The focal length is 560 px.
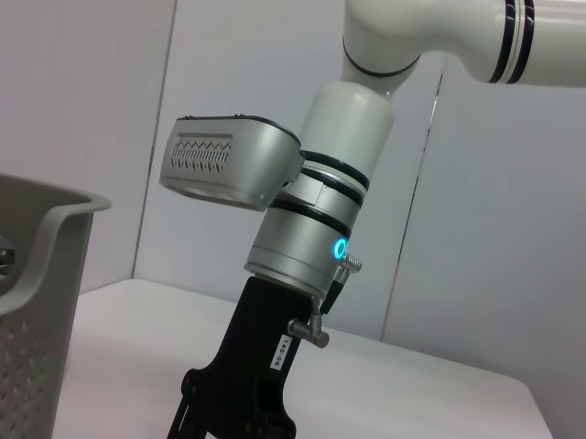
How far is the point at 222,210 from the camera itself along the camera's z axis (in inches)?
32.65

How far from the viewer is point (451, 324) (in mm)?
794

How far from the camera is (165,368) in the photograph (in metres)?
0.56

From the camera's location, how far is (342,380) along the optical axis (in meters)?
0.62

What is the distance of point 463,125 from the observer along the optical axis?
76.5 centimetres

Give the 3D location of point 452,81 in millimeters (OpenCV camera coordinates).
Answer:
(224, -192, 762)

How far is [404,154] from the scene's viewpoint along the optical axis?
0.78 meters

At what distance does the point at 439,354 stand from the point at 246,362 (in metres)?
0.53

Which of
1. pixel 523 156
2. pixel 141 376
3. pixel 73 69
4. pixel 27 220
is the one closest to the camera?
pixel 27 220

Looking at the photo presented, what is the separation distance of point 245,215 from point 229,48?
0.24 meters

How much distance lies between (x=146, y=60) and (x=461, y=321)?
56.9 centimetres

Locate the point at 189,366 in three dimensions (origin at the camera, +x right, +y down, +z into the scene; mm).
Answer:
(-100, 147, 575)

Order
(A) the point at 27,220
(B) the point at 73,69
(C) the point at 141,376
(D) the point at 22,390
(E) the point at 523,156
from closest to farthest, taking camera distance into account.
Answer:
1. (D) the point at 22,390
2. (A) the point at 27,220
3. (C) the point at 141,376
4. (B) the point at 73,69
5. (E) the point at 523,156

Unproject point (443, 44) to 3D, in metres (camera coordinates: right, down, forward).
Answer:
(0.098, -0.112, 0.351)

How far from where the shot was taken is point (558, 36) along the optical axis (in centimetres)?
33.3

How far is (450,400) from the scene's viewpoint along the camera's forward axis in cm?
62.8

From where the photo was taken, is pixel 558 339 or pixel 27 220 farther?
pixel 558 339

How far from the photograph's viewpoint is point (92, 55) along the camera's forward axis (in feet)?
2.15

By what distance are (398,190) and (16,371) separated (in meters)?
0.61

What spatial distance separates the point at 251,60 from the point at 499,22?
1.680ft

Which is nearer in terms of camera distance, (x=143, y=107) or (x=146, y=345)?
(x=146, y=345)

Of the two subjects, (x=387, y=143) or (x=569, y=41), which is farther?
(x=387, y=143)

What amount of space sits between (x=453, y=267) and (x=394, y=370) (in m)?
0.19
